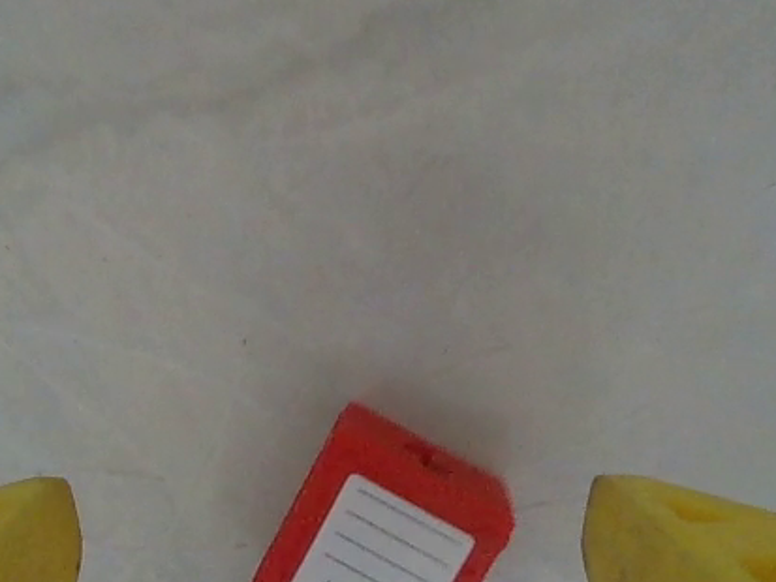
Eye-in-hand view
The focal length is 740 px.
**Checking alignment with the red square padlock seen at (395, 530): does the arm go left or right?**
The answer is right.

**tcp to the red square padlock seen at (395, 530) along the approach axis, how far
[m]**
Roughly 0.034 m.

